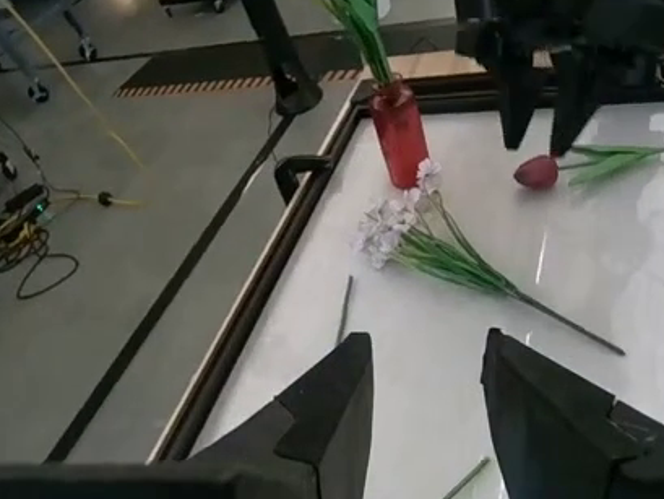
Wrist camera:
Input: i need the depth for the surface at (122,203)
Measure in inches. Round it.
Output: 99 inches
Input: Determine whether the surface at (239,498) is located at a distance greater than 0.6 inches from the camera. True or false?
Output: true
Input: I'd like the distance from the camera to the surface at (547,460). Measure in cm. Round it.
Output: 7 centimeters
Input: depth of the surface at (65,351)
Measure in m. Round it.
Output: 1.93 meters
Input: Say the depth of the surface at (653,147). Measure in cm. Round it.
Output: 54 centimeters
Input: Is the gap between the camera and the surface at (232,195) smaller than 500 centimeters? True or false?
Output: true
